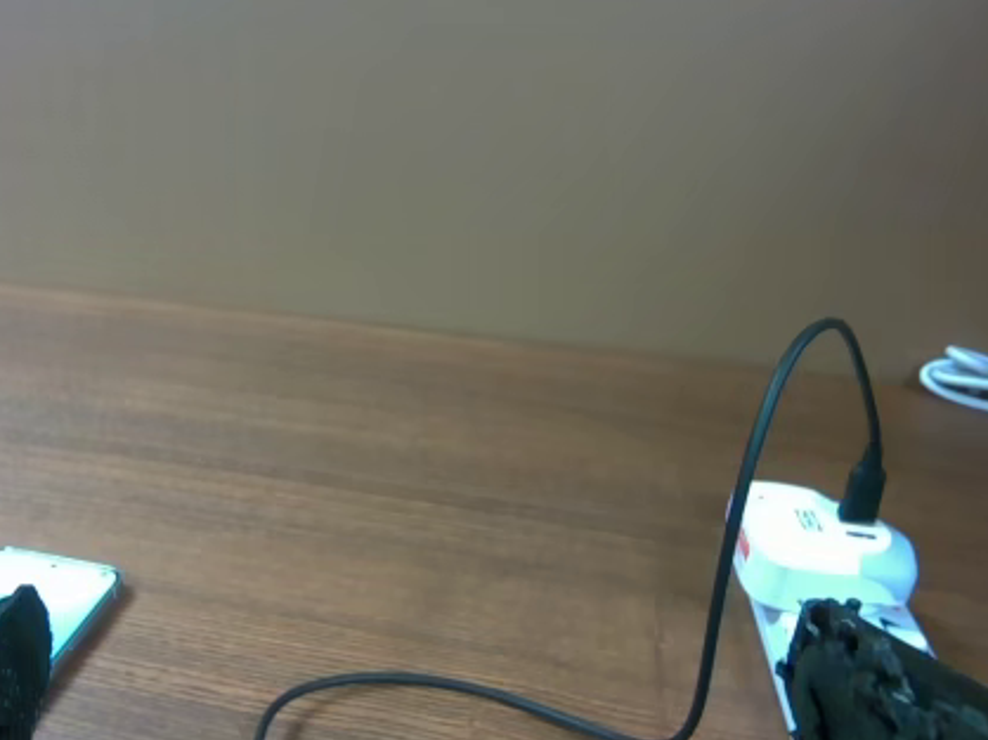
how much distance between gripper fingers and the phone
In centimetres, please. Answer in JSON.
Answer:
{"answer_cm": 30.4}
